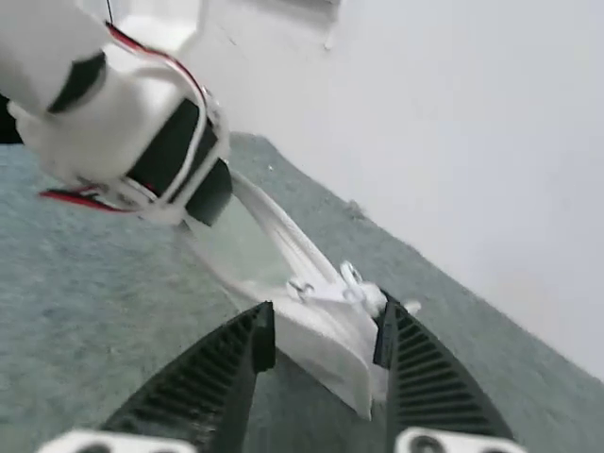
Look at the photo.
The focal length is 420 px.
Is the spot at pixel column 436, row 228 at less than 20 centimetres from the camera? No.
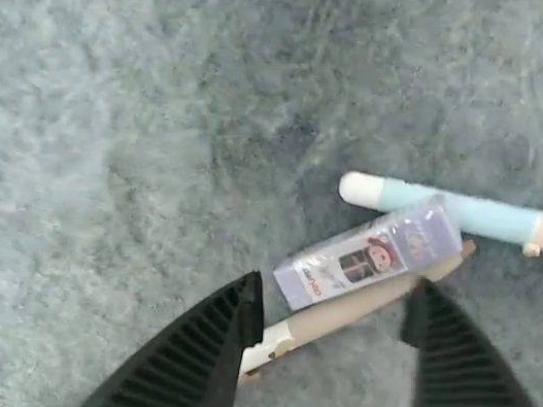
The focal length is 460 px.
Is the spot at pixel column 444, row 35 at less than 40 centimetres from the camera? Yes.
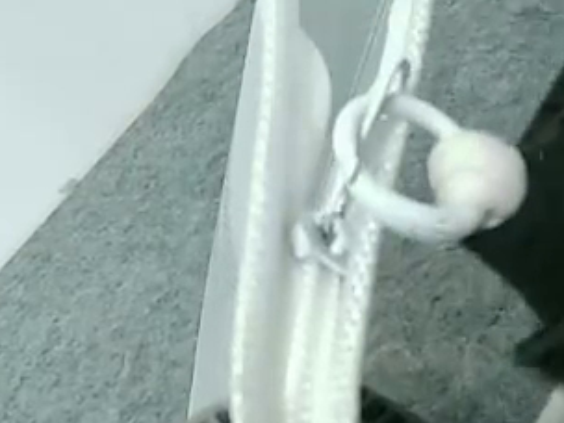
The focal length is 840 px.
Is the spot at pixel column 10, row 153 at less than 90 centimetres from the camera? Yes.
